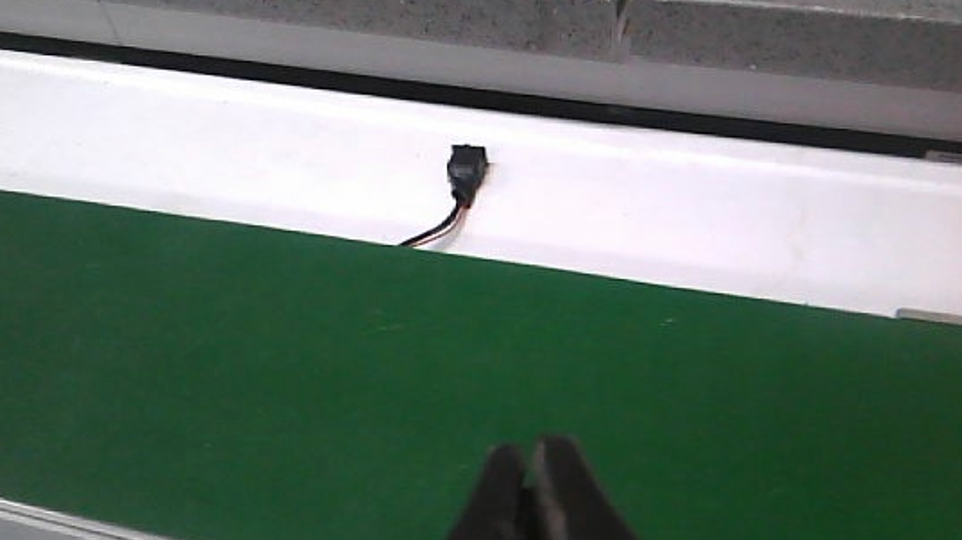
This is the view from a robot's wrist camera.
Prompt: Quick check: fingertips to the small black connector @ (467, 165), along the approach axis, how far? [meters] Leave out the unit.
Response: 0.394

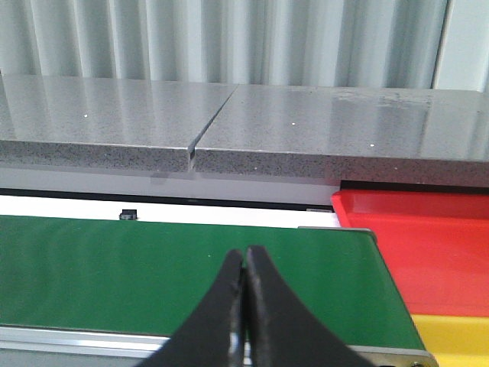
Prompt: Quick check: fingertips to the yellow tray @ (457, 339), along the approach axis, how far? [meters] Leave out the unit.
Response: 0.158

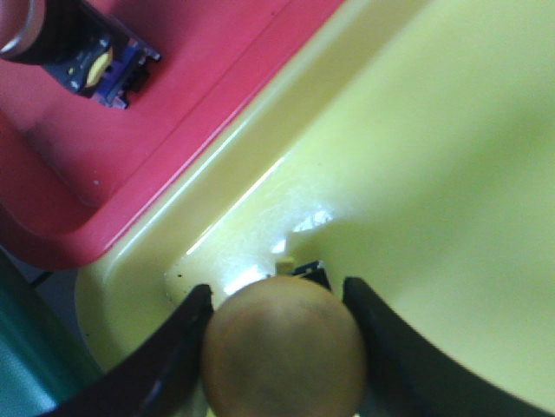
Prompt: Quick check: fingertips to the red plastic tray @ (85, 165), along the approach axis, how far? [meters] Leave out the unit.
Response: 0.094

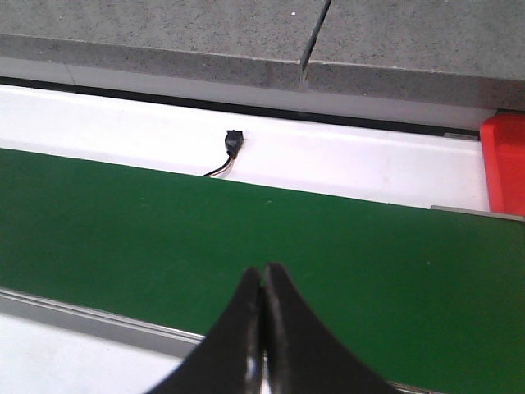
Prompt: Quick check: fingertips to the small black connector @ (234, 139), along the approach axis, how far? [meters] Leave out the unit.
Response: 0.395

